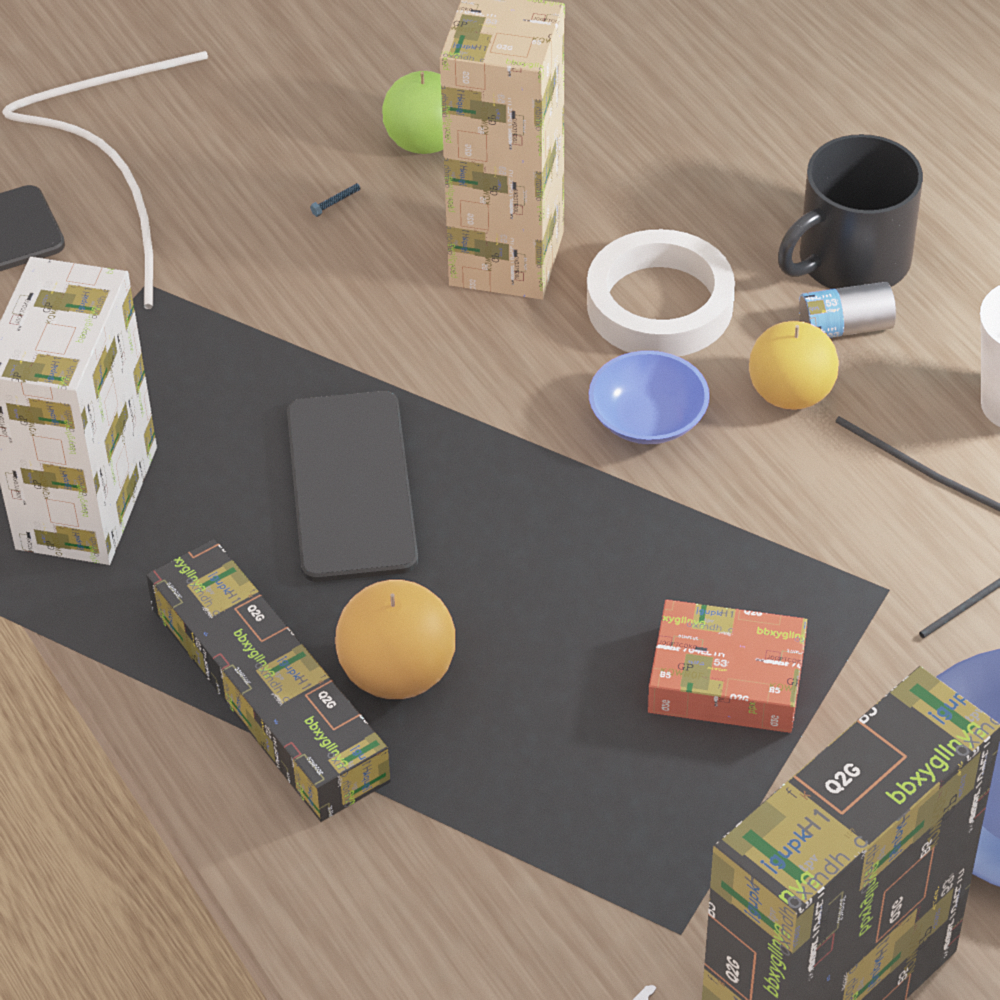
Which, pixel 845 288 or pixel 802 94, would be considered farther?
pixel 802 94

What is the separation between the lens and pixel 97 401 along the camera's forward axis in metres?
1.758

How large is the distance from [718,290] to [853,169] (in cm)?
14.0

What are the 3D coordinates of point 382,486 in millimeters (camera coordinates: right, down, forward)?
(-78, -9, 1871)

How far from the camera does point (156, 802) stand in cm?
172.0

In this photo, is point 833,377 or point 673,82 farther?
point 673,82

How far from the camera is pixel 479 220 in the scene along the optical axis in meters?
1.947

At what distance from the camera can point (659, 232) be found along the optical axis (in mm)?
2001

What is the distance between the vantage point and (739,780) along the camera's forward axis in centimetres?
172.4

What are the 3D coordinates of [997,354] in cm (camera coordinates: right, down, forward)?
(32.7, -9.6, 185.1)

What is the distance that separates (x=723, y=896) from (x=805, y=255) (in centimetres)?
67.4

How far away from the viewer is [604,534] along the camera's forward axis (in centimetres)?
185.2

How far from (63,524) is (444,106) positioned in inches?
14.75

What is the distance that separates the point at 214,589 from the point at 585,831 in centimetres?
28.4

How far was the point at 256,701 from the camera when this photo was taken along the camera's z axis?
1721 mm

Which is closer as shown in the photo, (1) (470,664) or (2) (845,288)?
(1) (470,664)

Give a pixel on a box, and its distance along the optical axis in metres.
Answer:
(269, 680), 1.731 metres

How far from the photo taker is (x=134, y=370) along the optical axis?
1.827 metres
